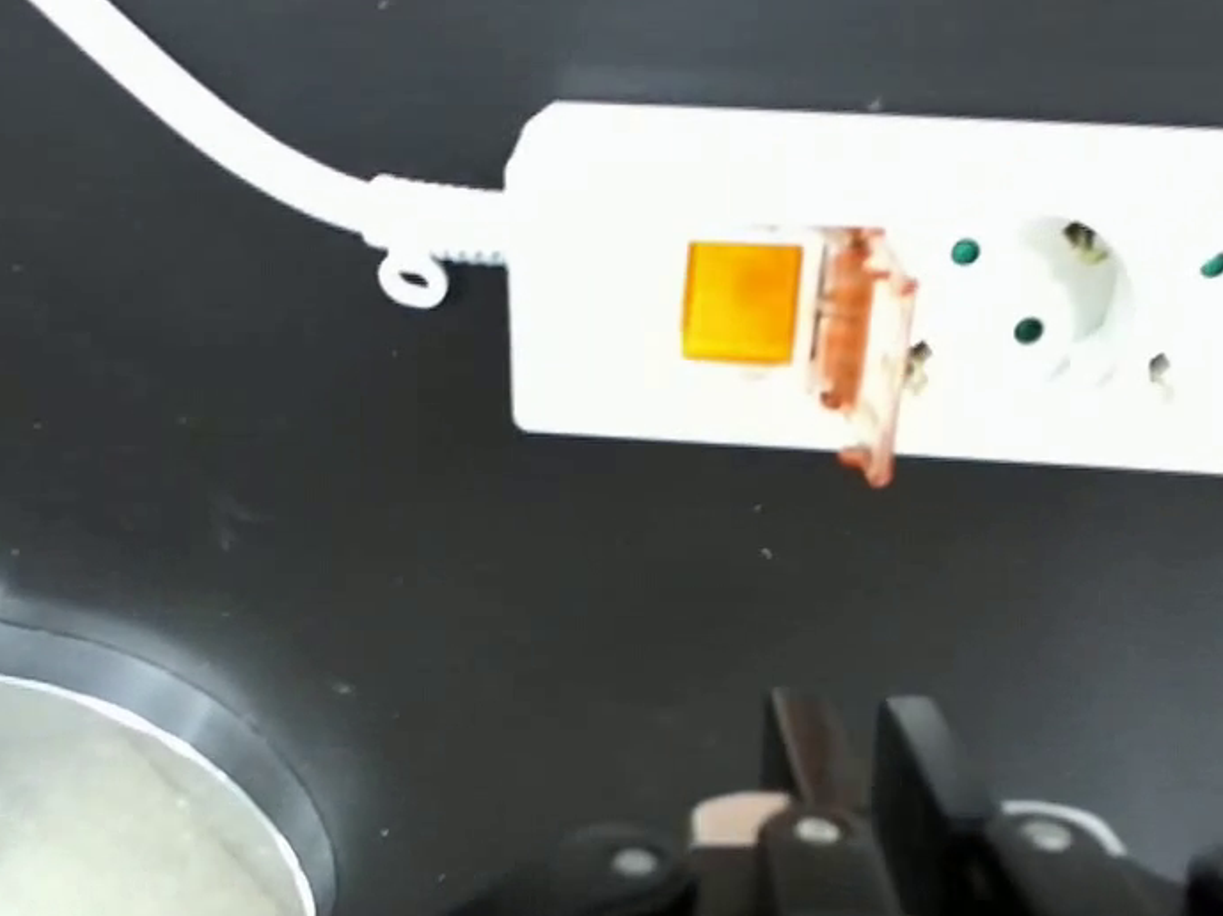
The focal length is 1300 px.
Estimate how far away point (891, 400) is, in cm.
20.2
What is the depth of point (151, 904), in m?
0.345
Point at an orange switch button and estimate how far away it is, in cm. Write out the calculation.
Position in the image: (744, 304)
Edge pixels: (738, 364), (742, 243)
Size in pixels = sqrt((742 - 738)^2 + (364 - 243)^2) = 121 px
Actual size: about 2.0 cm
Depth = focal length * actual size / size in pixels = 1300 * 2.0 / 121 = 21.5 cm
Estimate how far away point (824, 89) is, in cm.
23.4
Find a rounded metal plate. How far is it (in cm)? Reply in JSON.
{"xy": [13, 877], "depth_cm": 34.5}
